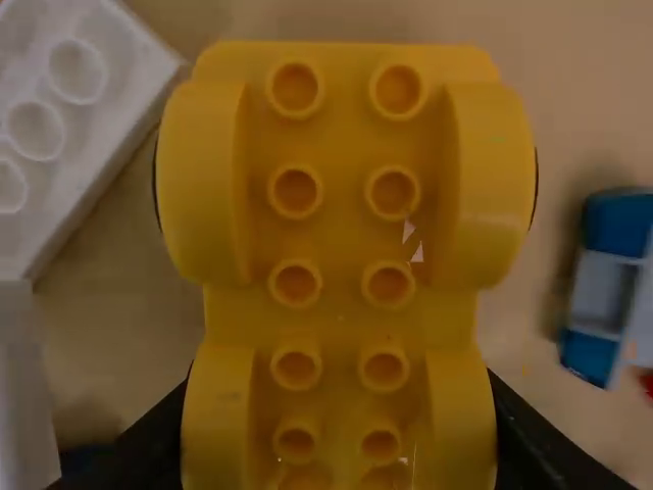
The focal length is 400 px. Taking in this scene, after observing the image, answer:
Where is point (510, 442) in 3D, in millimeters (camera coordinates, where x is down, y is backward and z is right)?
(32, -64, 29)

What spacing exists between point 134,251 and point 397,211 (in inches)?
3.27

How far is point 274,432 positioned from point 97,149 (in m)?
0.075

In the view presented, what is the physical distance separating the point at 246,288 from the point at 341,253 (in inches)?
0.71

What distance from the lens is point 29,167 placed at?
0.093 meters

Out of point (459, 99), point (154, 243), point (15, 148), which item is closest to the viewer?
point (459, 99)

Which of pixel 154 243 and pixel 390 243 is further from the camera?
pixel 154 243

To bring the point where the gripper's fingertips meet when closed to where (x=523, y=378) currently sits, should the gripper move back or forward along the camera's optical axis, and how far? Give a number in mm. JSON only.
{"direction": "forward", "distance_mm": 29}

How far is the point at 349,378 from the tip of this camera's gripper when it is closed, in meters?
0.022

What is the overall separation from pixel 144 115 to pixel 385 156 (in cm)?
6.1

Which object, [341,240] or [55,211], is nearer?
[341,240]

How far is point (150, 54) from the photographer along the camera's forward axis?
0.284ft

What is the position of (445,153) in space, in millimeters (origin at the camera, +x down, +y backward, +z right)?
(-15, -63, 18)

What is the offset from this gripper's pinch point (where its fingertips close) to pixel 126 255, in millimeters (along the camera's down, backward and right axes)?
(-32, -19, -61)

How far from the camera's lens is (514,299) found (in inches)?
4.54

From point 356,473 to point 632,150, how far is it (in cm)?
10.4

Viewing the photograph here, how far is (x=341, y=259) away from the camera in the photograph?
7.0 centimetres

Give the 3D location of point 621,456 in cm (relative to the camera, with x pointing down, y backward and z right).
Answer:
(6.9, -13.1, 9.5)

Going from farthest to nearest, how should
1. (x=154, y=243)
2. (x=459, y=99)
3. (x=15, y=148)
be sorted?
1. (x=154, y=243)
2. (x=15, y=148)
3. (x=459, y=99)

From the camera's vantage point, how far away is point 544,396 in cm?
12.5

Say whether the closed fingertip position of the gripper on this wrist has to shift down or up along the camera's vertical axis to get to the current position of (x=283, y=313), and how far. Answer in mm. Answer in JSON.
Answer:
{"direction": "up", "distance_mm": 23}

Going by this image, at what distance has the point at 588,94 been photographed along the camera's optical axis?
0.098m

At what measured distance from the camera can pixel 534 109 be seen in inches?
3.92

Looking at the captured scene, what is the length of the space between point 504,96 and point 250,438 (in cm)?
7.0

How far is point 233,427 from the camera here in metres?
0.065

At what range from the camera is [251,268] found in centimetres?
6.9
